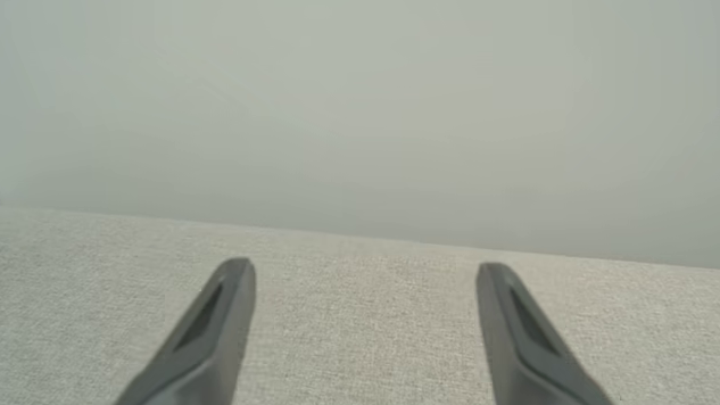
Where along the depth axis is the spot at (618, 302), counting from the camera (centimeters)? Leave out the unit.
40
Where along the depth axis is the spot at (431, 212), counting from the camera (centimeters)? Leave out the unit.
68
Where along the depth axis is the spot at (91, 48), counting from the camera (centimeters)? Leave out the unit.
70
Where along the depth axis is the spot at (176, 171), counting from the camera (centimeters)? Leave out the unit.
75
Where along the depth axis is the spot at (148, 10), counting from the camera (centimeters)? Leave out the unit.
66
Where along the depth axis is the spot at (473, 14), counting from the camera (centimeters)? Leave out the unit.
57
